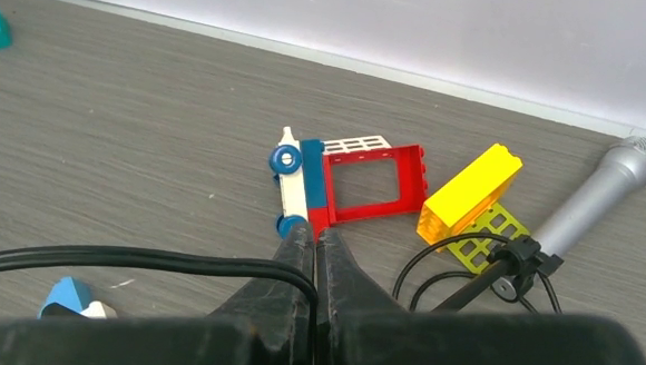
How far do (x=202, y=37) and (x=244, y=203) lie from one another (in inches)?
10.16

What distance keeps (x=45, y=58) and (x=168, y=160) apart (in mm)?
255

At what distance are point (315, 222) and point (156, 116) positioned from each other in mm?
258

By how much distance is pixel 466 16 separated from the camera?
499 millimetres

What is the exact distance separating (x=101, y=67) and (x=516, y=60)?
1.652ft

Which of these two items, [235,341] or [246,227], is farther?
[246,227]

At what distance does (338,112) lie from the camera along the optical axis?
55.9 centimetres

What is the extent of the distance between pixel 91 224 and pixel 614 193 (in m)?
0.522

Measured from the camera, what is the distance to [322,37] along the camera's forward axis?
23.51 inches

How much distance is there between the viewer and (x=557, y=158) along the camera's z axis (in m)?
0.512

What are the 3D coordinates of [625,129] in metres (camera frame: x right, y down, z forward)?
(0.333, -0.058, 0.525)

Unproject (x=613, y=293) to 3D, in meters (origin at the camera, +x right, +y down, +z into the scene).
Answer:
(0.267, 0.102, 0.439)

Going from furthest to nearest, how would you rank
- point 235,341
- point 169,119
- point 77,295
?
point 169,119, point 77,295, point 235,341

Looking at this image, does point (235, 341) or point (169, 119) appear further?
point (169, 119)

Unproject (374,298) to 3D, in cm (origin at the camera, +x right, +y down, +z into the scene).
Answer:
(0.9, 2.1, 8.7)

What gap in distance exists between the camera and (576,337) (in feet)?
0.111

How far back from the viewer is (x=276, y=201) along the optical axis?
0.506 metres

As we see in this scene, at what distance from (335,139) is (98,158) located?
27.0cm

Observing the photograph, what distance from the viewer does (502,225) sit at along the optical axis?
474 millimetres

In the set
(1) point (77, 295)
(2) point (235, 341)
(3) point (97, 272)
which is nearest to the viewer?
(2) point (235, 341)

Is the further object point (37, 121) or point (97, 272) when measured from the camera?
point (37, 121)

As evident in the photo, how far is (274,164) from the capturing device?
1.400 feet

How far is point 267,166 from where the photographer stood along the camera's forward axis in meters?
0.528
